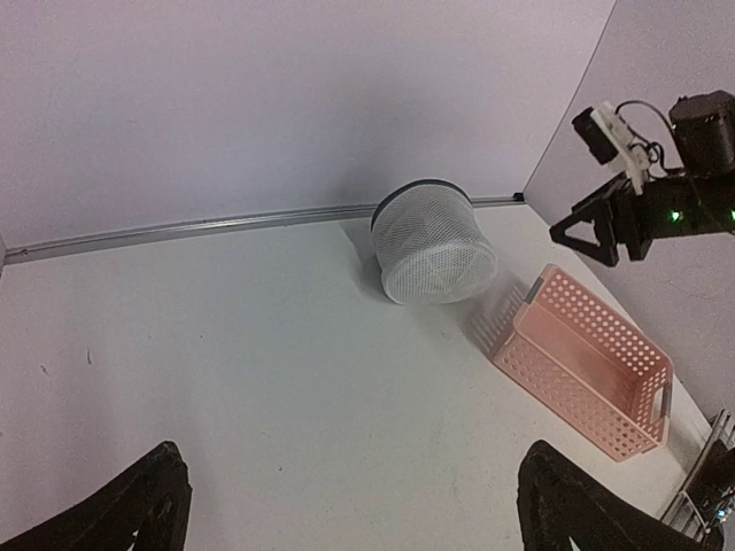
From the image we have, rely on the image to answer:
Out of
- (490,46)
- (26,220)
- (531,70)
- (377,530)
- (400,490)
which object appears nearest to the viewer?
(377,530)

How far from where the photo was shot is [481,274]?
1.677ft

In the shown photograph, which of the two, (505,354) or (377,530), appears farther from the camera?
(505,354)

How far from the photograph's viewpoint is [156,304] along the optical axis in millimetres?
463

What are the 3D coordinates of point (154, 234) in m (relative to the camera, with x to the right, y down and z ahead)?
(-0.324, -0.055, 0.566)

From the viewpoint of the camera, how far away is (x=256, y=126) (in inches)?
21.68

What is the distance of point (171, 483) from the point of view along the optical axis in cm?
8.4

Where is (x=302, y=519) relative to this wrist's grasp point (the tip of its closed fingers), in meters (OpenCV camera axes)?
(-0.054, 0.192, 0.236)

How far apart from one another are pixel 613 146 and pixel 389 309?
0.367m

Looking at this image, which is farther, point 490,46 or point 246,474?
point 490,46

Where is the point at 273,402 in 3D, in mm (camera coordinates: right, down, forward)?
(-94, 148, 415)

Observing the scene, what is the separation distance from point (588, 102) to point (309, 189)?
67.9 cm

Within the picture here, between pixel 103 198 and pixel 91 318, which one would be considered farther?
pixel 103 198

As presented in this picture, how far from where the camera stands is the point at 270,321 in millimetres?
494

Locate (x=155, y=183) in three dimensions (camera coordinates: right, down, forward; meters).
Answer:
(-0.309, -0.132, 0.536)

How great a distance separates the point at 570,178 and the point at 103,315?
97.8 cm

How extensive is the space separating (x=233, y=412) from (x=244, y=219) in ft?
1.145

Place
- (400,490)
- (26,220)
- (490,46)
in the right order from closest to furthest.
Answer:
(400,490) → (26,220) → (490,46)

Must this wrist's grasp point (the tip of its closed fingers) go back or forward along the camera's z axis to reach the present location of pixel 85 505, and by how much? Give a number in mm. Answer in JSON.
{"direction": "back", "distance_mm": 37}

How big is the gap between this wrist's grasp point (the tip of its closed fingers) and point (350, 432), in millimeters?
342

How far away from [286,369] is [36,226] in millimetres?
459

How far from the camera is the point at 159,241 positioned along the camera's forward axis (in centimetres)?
56.1

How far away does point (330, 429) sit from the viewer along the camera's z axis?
0.408 m

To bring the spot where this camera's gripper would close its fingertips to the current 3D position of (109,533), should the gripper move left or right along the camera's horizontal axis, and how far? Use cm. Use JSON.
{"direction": "left", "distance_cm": 4.9}

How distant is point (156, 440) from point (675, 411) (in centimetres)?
83.5

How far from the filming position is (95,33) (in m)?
0.346

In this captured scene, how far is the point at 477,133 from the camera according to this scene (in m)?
0.756
